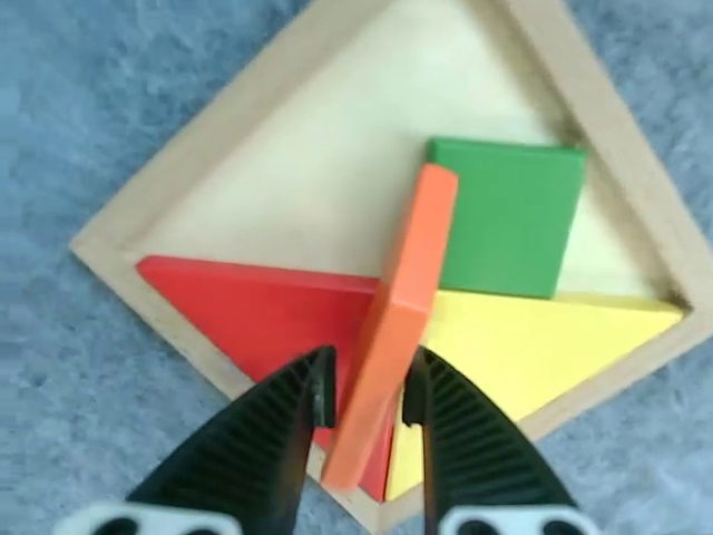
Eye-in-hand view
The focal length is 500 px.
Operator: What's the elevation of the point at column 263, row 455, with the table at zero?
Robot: 5.3 cm.
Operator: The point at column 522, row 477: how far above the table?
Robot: 5.7 cm.
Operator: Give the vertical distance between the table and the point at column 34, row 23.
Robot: 0.0 cm.
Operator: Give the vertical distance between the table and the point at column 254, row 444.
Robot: 5.1 cm.
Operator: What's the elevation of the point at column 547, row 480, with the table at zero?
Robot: 5.8 cm.
